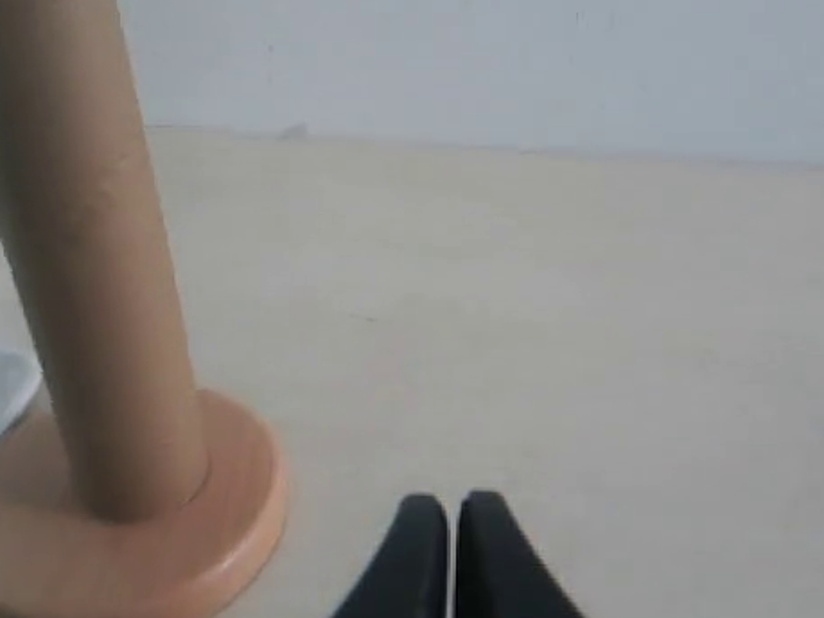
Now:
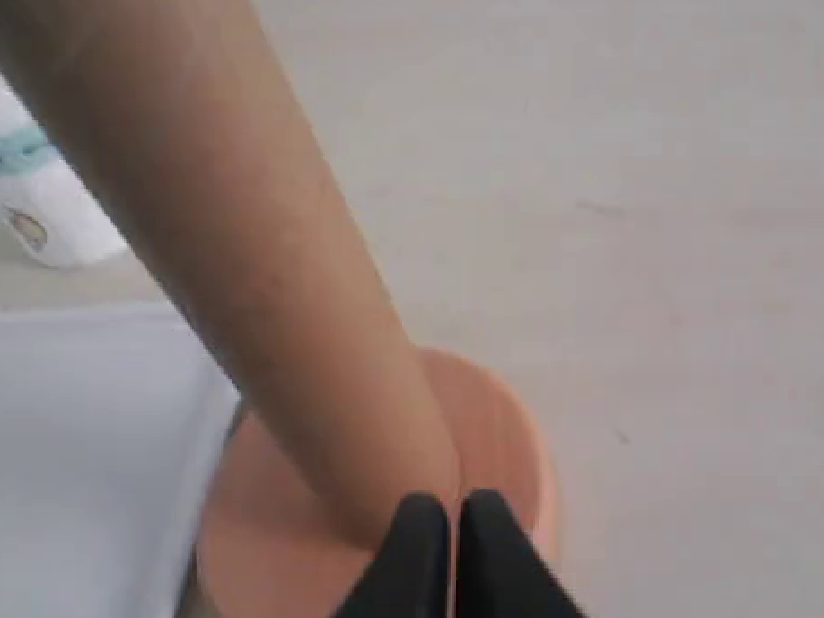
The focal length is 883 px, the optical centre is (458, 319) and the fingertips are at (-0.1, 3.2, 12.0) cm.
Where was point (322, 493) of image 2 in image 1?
[79, 461]
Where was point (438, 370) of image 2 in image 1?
[209, 403]
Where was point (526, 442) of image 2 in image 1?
[268, 471]
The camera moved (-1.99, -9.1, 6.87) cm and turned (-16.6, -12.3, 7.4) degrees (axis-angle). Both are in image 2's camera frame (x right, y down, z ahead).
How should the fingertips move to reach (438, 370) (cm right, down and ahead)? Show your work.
Match in image 1: (209, 403)
Lens distortion: small
With the camera's turn undone = (209, 403) rotated by (16.6, 12.3, -7.4) degrees = (400, 165)
Disparity in y = 165 - 370 = -205 px
Pixels from centre = 165 - 319 = -154 px
Depth = (focal length * move down - pixels from centre * move ahead) / disparity = (883 * (-9.1) - (-154) * 6.87) / (-205) = (-8035.3 - (-1057.98)) / (-205) = -6977.32 / (-205) = 34.0 cm
Right of the camera = (x - centre x) * depth / focal length = (438 - 458) * 34.0 / 883 = -0.8 cm
Down from the camera = (y - centre y) * depth / focal length = (370 - 319) * 34.0 / 883 = 2.0 cm
Offset = (right, down, depth) - fingertips = (-0.8, 2.0, 34.0) - (-0.1, 3.2, 12.0) = (-0.7, -1.2, 22.0) cm
Is that point where the fingertips would close? no
